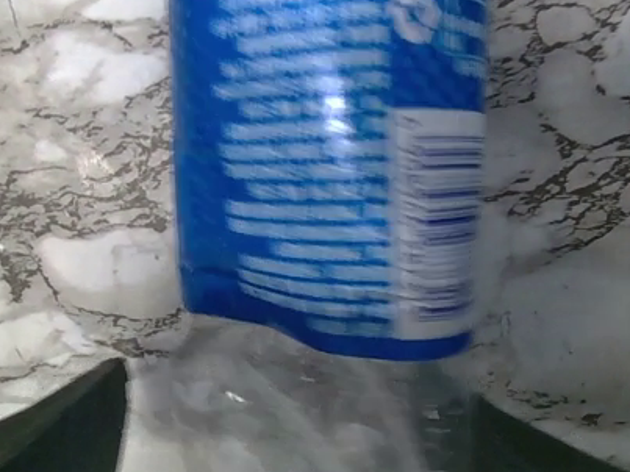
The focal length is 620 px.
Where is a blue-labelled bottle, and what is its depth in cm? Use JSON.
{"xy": [330, 66], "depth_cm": 8.2}
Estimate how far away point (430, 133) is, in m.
0.086
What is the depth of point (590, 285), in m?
0.148
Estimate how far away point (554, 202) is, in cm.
14.4
